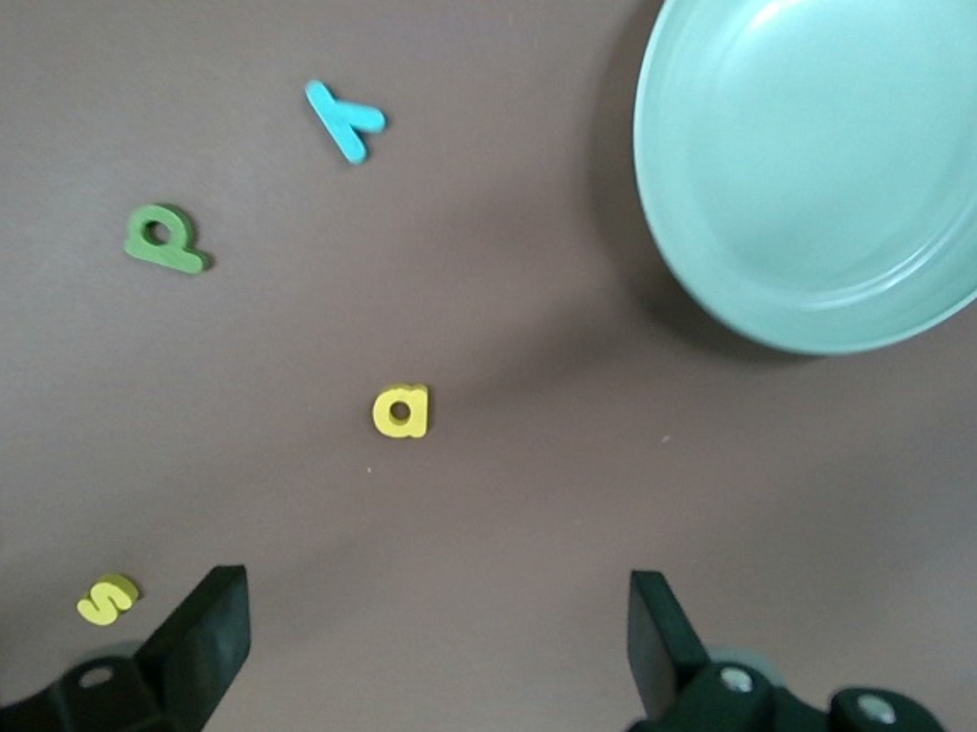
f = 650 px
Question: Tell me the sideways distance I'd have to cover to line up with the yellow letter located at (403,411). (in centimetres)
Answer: About 2.8 cm left.

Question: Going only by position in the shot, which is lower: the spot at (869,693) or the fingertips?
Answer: The spot at (869,693) is lower in the shot.

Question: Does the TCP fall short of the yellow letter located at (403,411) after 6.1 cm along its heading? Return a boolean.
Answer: true

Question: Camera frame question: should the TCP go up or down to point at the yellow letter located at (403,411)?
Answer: Go up to aim at the yellow letter located at (403,411).

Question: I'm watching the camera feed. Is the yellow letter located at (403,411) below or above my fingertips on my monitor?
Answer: In the shot, the yellow letter located at (403,411) is above the fingertips.

